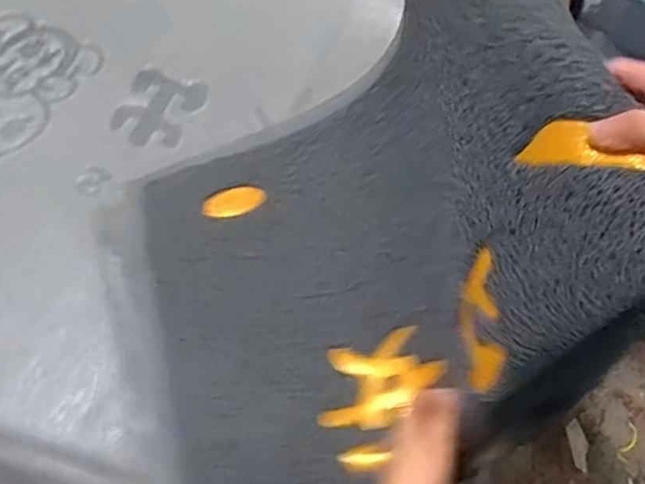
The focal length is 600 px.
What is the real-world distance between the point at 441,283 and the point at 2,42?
648 millimetres

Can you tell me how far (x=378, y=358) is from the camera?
55.1 centimetres

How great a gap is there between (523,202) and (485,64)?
4.15 inches

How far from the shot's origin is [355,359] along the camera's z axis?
21.94 inches

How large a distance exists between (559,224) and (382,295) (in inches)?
10.08

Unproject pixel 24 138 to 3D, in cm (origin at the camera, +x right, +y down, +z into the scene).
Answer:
(-34.0, -11.8, 76.2)

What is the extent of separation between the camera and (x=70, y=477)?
0.567m

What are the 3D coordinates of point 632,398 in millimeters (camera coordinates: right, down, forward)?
(774, 390, 1384)

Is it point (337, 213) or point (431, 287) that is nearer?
point (431, 287)

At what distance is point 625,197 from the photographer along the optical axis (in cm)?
30.9

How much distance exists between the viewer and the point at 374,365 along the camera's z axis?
55.1 centimetres

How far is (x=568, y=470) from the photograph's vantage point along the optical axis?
129.7 cm

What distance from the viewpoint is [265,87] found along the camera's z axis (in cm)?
78.5

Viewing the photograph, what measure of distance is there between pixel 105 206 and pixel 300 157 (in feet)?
0.735

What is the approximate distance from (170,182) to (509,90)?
438 mm

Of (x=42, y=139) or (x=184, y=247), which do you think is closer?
(x=184, y=247)

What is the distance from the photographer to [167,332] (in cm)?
58.2

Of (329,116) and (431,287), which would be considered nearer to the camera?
(431,287)

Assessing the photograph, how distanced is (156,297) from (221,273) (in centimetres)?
6.4

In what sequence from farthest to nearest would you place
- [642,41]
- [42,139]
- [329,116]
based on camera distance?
[642,41], [42,139], [329,116]

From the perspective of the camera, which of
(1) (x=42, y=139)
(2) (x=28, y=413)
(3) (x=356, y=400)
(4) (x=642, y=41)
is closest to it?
(3) (x=356, y=400)

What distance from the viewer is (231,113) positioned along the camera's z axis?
2.535 ft

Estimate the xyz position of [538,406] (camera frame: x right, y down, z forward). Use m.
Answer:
(0.159, 0.121, 0.418)
